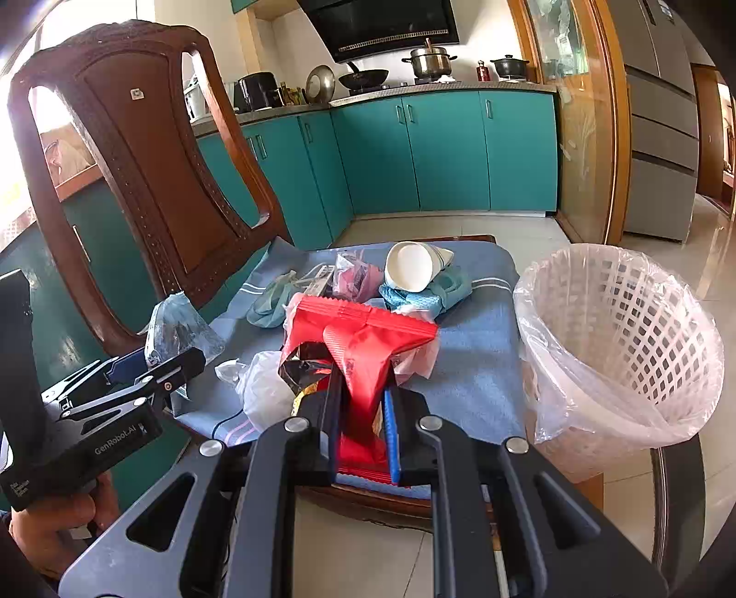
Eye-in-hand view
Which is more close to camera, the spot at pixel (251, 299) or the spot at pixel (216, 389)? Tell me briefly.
That would be the spot at pixel (216, 389).
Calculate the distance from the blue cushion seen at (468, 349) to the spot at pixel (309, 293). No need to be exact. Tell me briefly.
Somewhere around 20 cm.
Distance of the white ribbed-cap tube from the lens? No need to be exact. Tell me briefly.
This photo doesn't show any white ribbed-cap tube.
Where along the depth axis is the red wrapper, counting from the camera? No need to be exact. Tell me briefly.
The red wrapper sits about 11 cm away.
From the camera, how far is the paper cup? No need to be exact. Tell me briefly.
29 cm, roughly.
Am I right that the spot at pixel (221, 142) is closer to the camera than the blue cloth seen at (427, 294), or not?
nope
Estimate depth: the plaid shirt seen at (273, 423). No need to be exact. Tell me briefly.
No plaid shirt in view, so I can't say.
